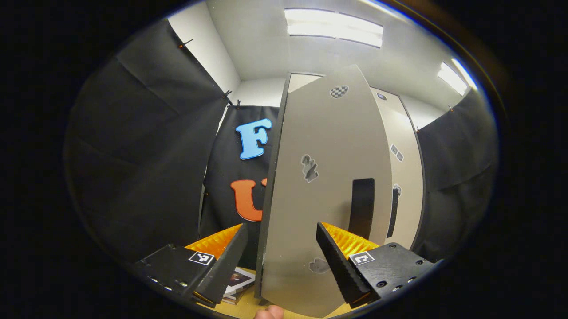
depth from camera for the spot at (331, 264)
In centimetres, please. 8.2 cm
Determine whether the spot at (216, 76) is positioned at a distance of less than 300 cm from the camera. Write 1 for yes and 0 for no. 1
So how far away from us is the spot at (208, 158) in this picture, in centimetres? 82.9 cm
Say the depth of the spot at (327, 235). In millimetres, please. 110 mm
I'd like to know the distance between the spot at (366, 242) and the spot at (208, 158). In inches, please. 36.8 in
